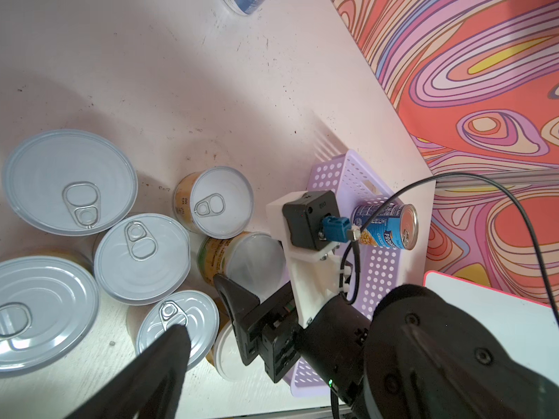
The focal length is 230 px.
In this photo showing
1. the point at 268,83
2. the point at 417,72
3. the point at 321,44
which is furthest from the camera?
the point at 417,72

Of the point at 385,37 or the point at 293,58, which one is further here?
the point at 385,37

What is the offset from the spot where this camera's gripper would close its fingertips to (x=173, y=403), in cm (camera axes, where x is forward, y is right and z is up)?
(-0.7, -4.4, -1.7)

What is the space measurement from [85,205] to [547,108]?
91.6 centimetres

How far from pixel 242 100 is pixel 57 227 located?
0.252 metres

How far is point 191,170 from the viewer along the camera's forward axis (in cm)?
29.7

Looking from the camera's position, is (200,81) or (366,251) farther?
(366,251)

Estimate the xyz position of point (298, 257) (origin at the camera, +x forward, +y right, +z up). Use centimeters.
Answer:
(16.8, 1.4, -3.2)

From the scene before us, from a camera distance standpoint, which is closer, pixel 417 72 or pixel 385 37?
pixel 385 37

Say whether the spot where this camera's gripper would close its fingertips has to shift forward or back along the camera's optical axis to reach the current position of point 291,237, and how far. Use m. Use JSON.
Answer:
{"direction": "forward", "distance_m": 0.076}

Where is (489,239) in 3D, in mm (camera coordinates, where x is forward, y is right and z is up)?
(746, 703, -94)

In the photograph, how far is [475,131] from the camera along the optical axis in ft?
2.181

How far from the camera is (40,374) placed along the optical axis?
0.711ft

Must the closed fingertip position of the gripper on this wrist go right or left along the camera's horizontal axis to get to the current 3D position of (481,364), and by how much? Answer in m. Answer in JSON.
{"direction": "right", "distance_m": 0.085}

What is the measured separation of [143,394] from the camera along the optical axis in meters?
0.072

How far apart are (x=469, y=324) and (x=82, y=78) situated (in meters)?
0.350

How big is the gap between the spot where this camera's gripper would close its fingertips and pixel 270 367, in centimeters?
12.2

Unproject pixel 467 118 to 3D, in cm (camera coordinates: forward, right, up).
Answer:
(63.5, 53.7, 24.4)

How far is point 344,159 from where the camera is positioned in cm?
36.6

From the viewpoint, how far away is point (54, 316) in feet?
0.579

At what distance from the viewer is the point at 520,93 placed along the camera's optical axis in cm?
53.1

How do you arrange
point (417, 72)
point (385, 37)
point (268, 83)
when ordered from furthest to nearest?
point (417, 72), point (385, 37), point (268, 83)

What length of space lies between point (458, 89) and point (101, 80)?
2.424 feet

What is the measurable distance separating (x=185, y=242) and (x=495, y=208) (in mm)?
985

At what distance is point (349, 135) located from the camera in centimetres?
50.9

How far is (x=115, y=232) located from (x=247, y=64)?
0.906 ft

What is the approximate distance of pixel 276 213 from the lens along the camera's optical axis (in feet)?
0.581
